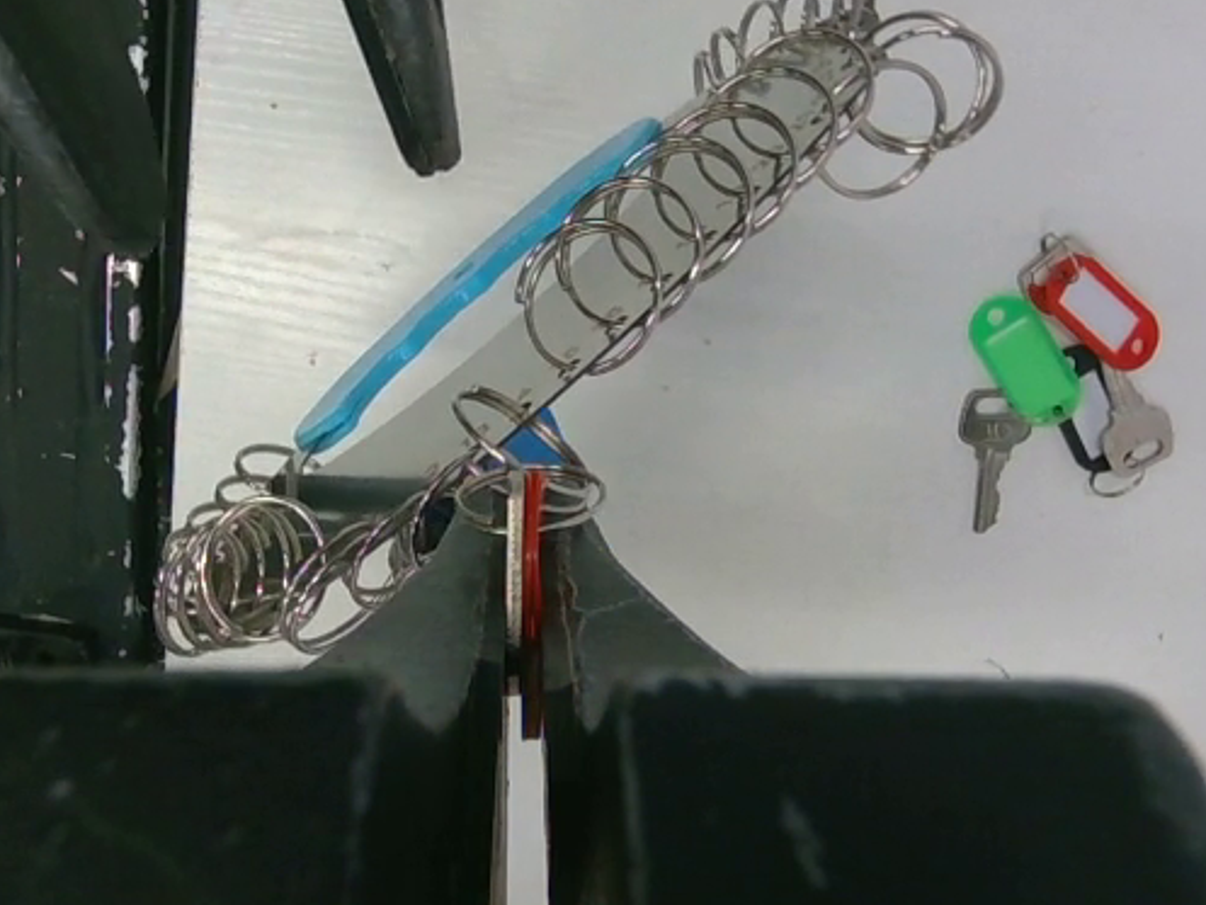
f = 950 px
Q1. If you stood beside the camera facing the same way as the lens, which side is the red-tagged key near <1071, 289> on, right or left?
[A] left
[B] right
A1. B

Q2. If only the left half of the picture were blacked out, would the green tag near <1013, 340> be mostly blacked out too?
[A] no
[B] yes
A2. A

